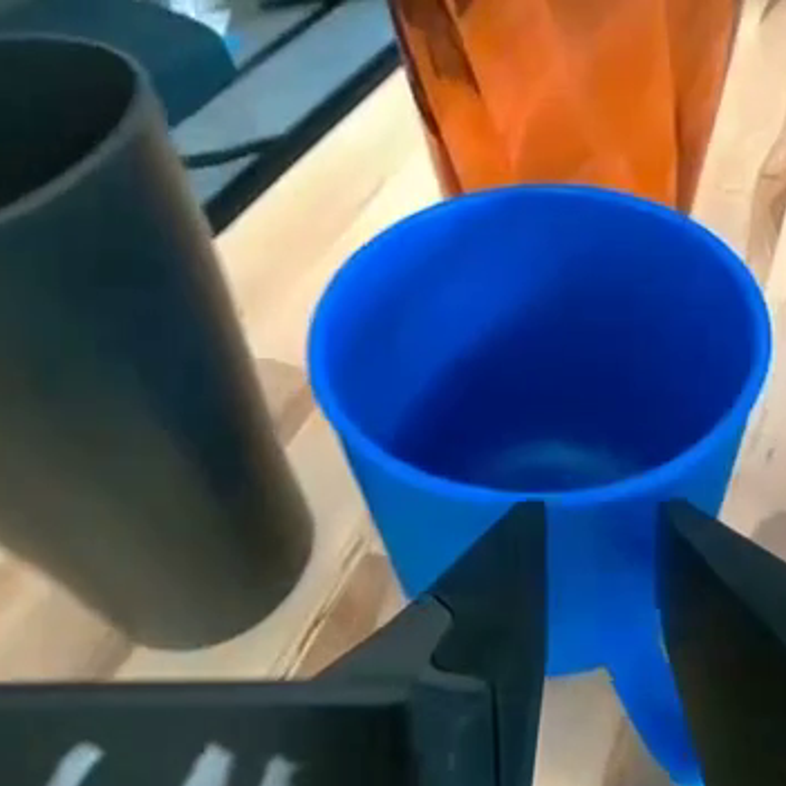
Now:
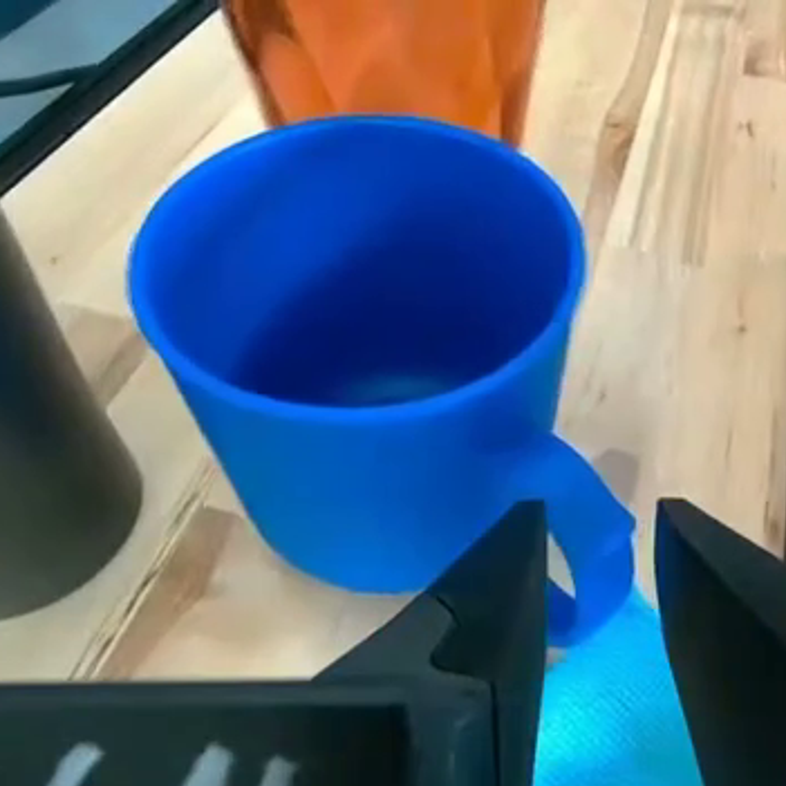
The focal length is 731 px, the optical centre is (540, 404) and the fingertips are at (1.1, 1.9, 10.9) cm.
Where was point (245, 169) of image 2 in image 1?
[419, 241]
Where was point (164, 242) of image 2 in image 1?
[340, 314]
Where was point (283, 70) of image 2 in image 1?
[463, 136]
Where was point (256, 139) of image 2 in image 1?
[430, 210]
